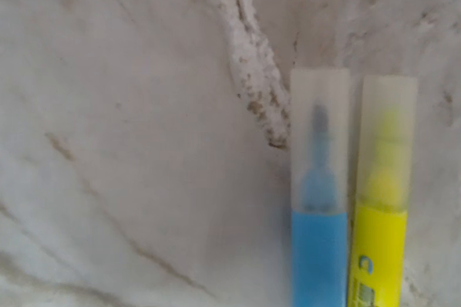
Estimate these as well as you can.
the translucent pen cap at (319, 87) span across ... 18 millimeters
